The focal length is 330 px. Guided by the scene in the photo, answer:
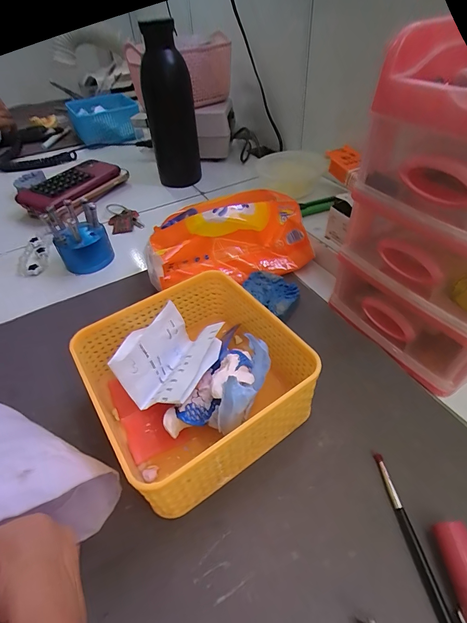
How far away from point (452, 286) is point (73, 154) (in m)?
0.693

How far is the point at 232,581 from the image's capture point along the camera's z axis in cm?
18.3

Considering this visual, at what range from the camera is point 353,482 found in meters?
0.214

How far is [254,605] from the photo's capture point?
0.580ft

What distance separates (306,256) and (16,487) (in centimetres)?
30.4

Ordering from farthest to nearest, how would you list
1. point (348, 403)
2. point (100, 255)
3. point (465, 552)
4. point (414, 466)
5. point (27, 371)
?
point (100, 255) → point (27, 371) → point (348, 403) → point (414, 466) → point (465, 552)

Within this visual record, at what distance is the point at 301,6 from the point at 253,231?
1.094 feet

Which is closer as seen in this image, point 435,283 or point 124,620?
point 124,620

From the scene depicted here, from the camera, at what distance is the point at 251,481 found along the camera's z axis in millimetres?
219

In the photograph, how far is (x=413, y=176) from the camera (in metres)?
0.206

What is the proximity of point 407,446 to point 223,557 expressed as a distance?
14.1 centimetres

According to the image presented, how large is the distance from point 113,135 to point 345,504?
779 mm

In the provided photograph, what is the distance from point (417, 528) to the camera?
193 mm

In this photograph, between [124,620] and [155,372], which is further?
[155,372]

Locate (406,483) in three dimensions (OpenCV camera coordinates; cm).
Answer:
(11.1, 11.0, 21.1)

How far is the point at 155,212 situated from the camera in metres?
0.494

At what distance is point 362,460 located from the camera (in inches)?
8.77

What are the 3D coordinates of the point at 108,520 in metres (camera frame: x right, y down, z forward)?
(-0.078, 0.131, 0.207)

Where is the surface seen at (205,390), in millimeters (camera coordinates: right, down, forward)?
(-19, 55, 231)

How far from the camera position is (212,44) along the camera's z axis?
0.510 meters

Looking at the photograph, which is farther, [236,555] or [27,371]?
[27,371]

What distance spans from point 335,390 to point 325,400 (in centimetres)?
1.2

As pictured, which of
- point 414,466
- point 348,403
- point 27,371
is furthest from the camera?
point 27,371
